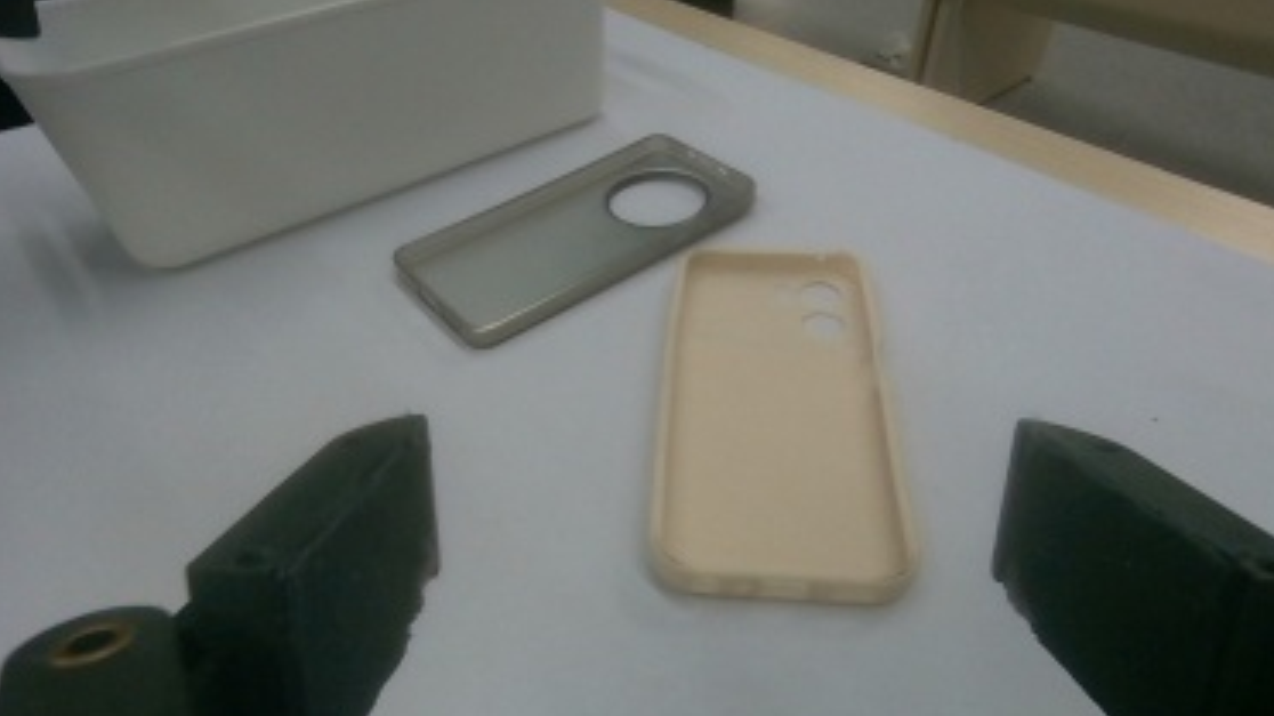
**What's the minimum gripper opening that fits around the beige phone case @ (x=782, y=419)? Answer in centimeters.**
About 8.3 centimeters, judging by the image.

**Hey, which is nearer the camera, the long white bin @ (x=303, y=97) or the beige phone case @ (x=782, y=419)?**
The nearer one is the beige phone case.

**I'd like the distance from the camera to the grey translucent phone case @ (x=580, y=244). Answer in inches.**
Its depth is about 13.9 inches.

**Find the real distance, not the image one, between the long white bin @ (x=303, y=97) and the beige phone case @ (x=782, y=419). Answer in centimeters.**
They're about 25.7 centimeters apart.

